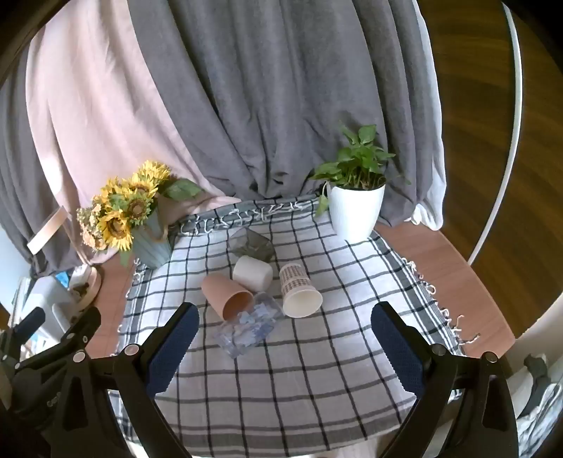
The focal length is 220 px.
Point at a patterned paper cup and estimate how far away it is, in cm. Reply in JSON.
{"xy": [299, 291], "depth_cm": 36.3}
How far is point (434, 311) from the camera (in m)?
0.35
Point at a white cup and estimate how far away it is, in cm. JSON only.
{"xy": [252, 273], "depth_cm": 42.2}
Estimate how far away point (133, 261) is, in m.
0.59
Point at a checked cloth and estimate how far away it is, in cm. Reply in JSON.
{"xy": [317, 370], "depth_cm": 31.4}
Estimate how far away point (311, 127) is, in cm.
53.5
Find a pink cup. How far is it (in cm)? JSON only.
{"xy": [225, 292], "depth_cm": 37.1}
